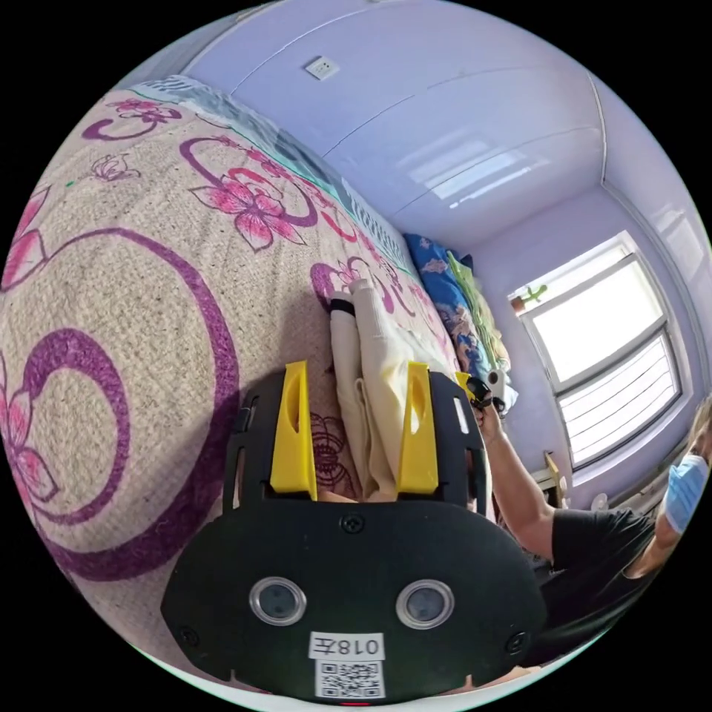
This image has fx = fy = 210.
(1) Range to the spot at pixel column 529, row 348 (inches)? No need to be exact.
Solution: It's roughly 52 in from the lens.
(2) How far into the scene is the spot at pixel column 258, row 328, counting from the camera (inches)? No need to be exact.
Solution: It's about 5 in away.
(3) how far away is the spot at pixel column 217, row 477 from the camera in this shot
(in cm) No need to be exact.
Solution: It's 8 cm away.
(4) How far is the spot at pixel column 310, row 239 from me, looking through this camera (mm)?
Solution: Somewhere near 262 mm.
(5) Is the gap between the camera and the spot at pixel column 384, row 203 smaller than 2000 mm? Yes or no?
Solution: Yes
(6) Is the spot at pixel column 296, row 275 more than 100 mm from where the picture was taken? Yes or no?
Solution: Yes
